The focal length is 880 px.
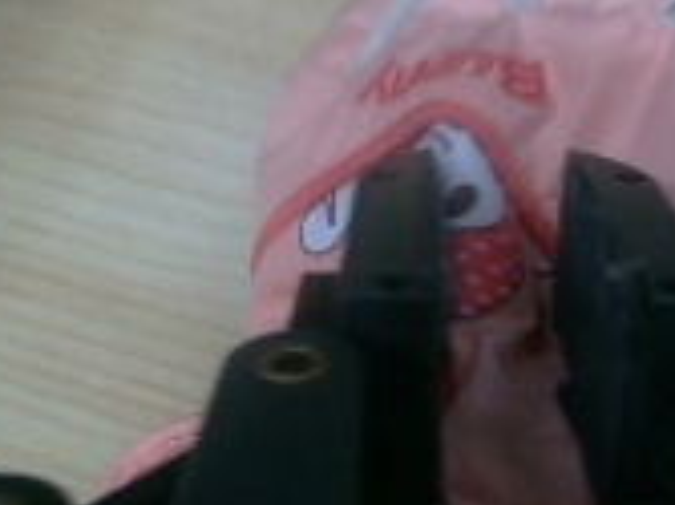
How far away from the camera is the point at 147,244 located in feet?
0.70

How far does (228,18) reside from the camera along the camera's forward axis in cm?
23.5

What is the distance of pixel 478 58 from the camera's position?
0.13 m

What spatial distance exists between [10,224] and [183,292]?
52 millimetres

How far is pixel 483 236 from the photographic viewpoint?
0.12 m

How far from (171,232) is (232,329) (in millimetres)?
30

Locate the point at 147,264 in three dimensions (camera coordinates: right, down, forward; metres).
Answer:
(-0.044, 0.002, 0.212)

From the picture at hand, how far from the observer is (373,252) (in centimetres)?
8.5

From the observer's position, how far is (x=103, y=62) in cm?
23.9

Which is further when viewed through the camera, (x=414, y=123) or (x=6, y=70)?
(x=6, y=70)

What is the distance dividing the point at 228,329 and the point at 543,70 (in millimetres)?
100

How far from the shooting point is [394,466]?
0.08 metres

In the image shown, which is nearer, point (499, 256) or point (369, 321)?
point (369, 321)

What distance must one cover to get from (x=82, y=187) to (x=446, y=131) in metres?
0.13

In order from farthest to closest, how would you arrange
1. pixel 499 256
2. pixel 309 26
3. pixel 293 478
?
pixel 309 26
pixel 499 256
pixel 293 478

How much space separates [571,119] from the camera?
0.13 m

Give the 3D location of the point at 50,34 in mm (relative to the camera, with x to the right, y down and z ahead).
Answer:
(-79, -61, 246)

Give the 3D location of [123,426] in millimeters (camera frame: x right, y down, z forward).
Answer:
(-46, 37, 197)

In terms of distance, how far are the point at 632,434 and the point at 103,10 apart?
209 millimetres

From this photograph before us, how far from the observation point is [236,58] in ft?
0.75

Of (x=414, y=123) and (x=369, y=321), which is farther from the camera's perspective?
(x=414, y=123)

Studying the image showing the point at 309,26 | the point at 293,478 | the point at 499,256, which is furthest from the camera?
the point at 309,26
